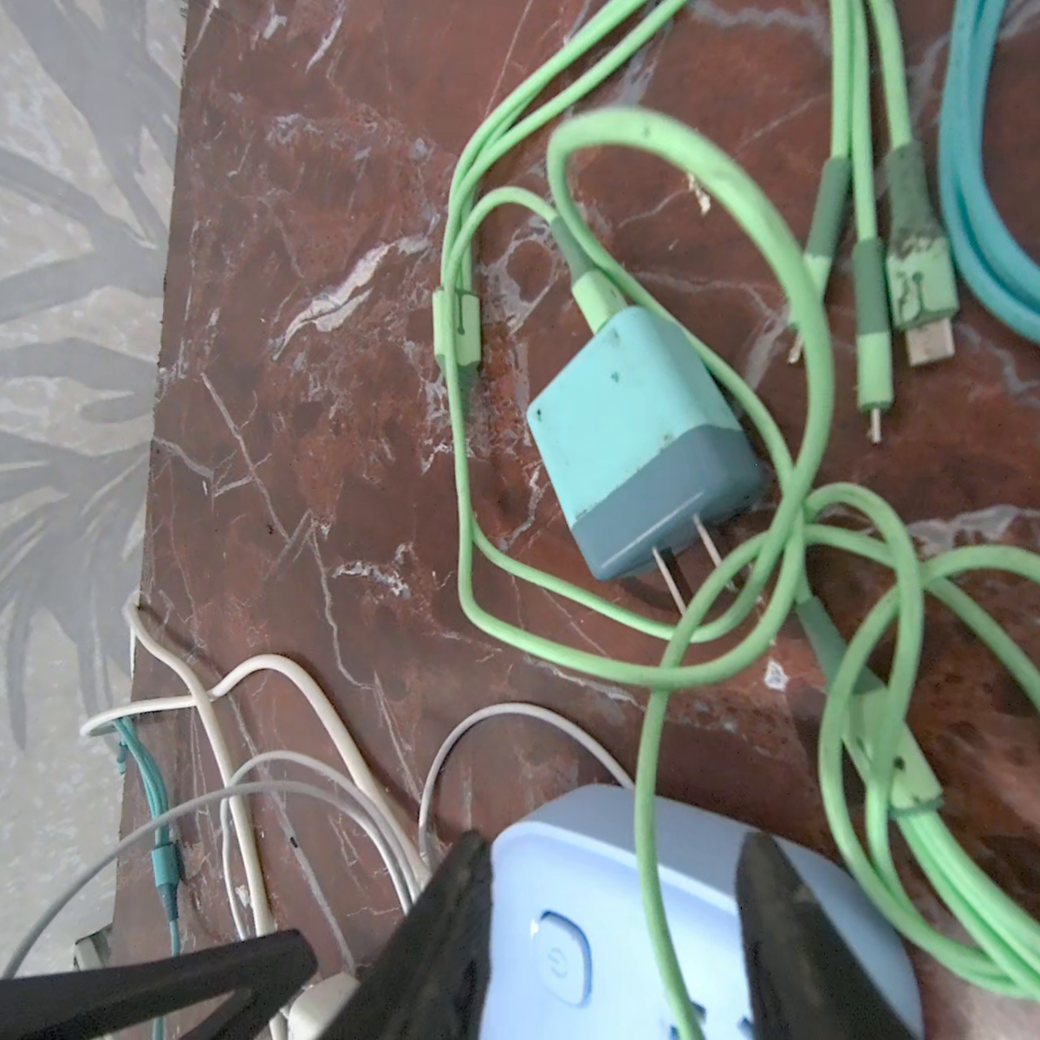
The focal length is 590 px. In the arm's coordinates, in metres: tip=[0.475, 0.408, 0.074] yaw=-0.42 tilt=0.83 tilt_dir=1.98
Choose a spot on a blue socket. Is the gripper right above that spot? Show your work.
Blue socket: pixel (703, 899)
Spot straight below the gripper: (649, 826)
Gap right in the image ≈ 0.004 m
Gap up in the image ≈ -0.015 m
Image right, in the arm's axes = (cos(yaw), sin(yaw)) = (cos(-0.42), sin(-0.42)) = (0.913, -0.408)
Image up, in the arm's axes = (-sin(yaw), cos(yaw)) = (0.408, 0.913)
Move = gap right × image right + gap up × image up = 0.004 × (0.913, -0.408) + (-0.015) × (0.408, 0.913) = (-0.002, -0.015) m
Target = tip + move = (0.475, 0.408) + (-0.002, -0.015) = (0.473, 0.393) m
Distance to move = √((-0.002)² + (-0.015)²) = 0.015 m
Lined up (within 0.02 m)? 0.015 < 0.02, so yes
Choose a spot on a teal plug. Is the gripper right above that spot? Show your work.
Teal plug: pixel (633, 439)
Spot straight below the gripper: (649, 826)
Gap right in the image ≈ -0.012 m
Gap up in the image ≈ 0.069 m
Image right, in the arm's axes = (cos(yaw), sin(yaw)) = (cos(-0.42), sin(-0.42)) = (0.913, -0.408)
Image up, in the arm's axes = (-sin(yaw), cos(yaw)) = (0.408, 0.913)
Move = gap right × image right + gap up × image up = -0.012 × (0.913, -0.408) + 0.069 × (0.408, 0.913) = (0.017, 0.068) m
Target = tip + move = (0.475, 0.408) + (0.017, 0.068) = (0.492, 0.476) m
Distance to move = √(0.017² + 0.068²) = 0.070 m
Lined up (within 0.02 m)? 0.070 ≥ 0.02, so no
